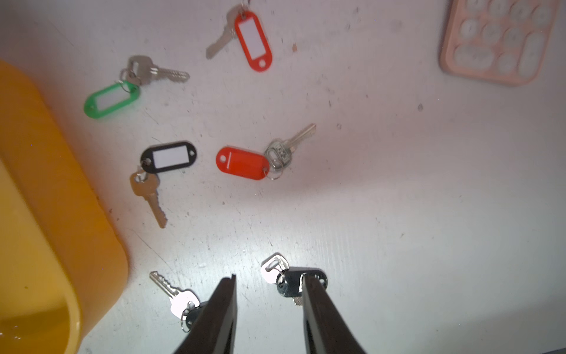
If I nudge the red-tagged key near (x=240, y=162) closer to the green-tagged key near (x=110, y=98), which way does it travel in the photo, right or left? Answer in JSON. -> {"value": "left"}
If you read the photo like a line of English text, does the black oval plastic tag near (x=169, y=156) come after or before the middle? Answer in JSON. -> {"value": "before"}
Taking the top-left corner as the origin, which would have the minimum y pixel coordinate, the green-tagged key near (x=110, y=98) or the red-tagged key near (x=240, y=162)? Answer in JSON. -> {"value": "the green-tagged key"}
